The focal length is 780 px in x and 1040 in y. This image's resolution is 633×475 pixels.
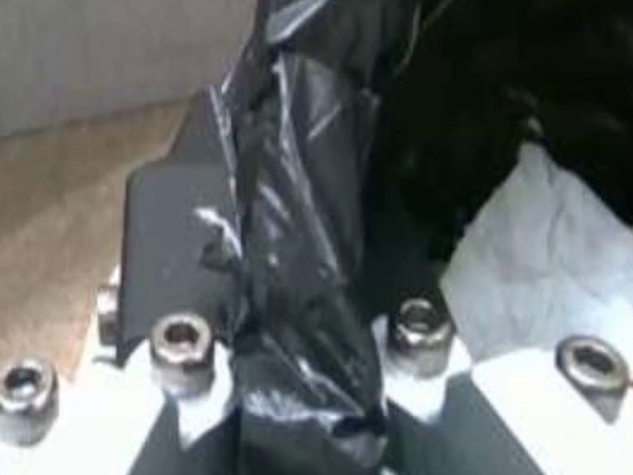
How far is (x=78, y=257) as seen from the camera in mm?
506

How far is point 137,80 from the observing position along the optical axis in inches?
21.31

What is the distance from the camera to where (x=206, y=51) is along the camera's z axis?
554 mm

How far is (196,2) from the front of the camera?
0.518 meters

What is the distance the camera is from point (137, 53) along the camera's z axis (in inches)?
20.68

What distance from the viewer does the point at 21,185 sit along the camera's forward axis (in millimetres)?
524
